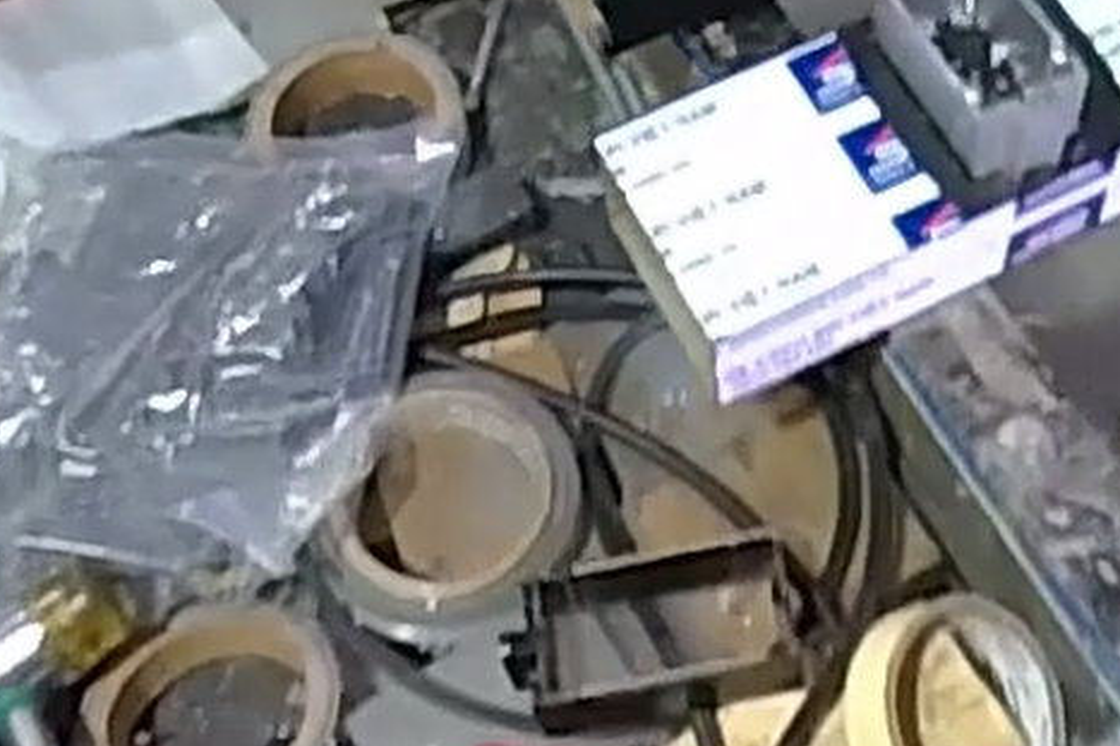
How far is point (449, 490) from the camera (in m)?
0.700
